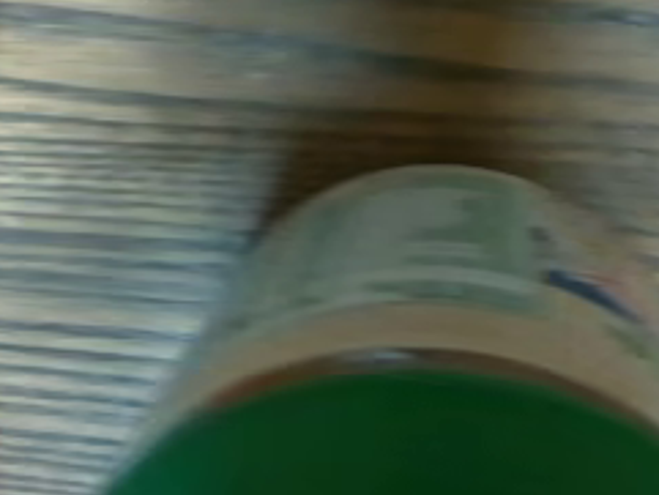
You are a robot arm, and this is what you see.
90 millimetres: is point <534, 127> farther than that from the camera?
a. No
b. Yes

b. Yes

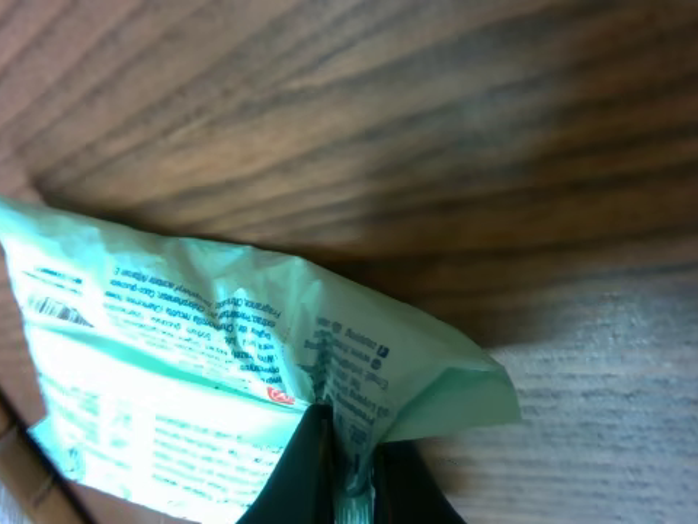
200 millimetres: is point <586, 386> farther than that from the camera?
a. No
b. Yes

a. No

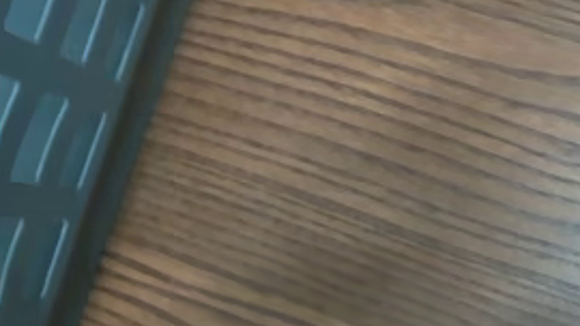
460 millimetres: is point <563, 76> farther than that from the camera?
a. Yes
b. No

b. No

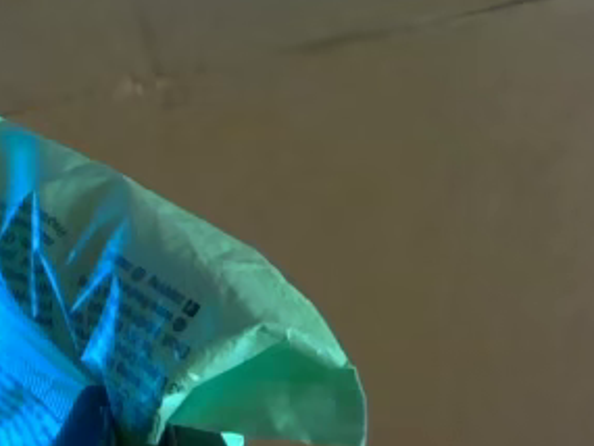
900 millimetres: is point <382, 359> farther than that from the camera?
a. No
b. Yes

a. No

